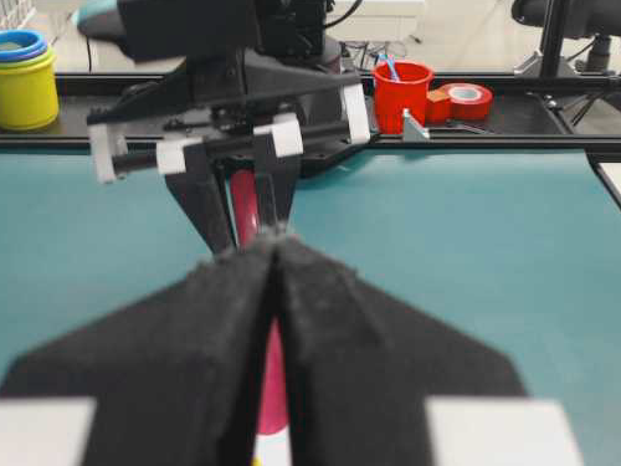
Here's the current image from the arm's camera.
[request] What's the camera's distance to the red cup at <403, 92>?
A. 50.8 cm
B. 83.0 cm
[reply] B. 83.0 cm
[request] Say the depth of point <333, 167>.
A. 76.9 cm
B. 137.2 cm
C. 436.6 cm
D. 244.8 cm
[reply] A. 76.9 cm
[request] Along the viewing direction, how far away is point <477, 18>?
A. 204.7 cm
B. 600.2 cm
C. 350.5 cm
[reply] C. 350.5 cm
[request] Straight-line distance, the red cup at <403, 92> to point <477, 18>?
A. 788.3 cm
B. 286.3 cm
C. 475.1 cm
[reply] B. 286.3 cm
[request] Is point <135, 292> less than 110 cm out from the lens?
A. Yes
B. No
[reply] A. Yes
[request] Of point <275, 163> and point <176, 0>, which lies nearer to the camera?
A. point <176, 0>
B. point <275, 163>
[reply] A. point <176, 0>
